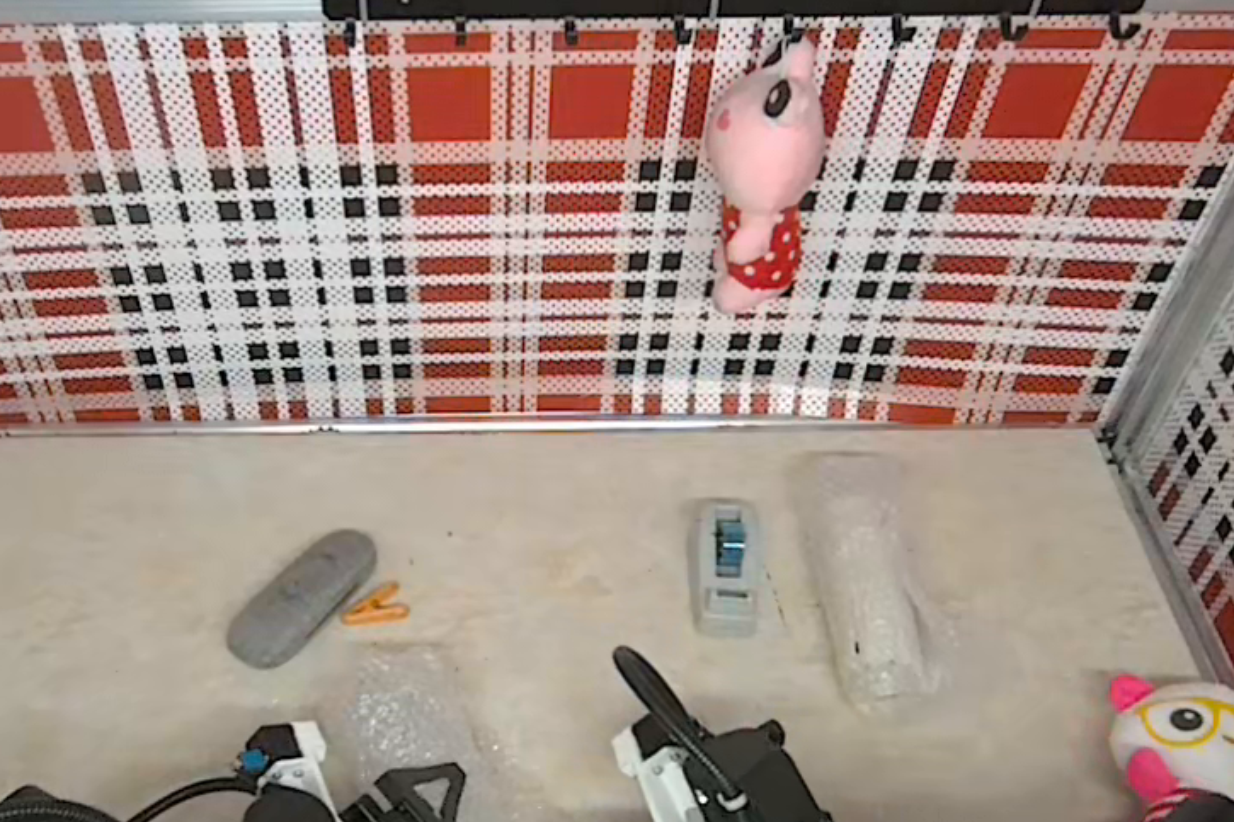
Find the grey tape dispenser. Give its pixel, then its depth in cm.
(727, 536), 108.1 cm
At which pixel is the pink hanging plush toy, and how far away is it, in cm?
(759, 148), 92.4 cm
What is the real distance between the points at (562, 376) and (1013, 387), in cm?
44.8
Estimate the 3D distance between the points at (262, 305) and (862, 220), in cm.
55.5
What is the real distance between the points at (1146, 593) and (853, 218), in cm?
42.4
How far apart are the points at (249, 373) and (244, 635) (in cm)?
31.5
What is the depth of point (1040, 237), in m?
1.12
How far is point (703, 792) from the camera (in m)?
0.74
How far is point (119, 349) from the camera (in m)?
1.22
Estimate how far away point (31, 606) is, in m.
1.11
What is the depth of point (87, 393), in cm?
125.5
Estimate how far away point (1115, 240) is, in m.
1.11
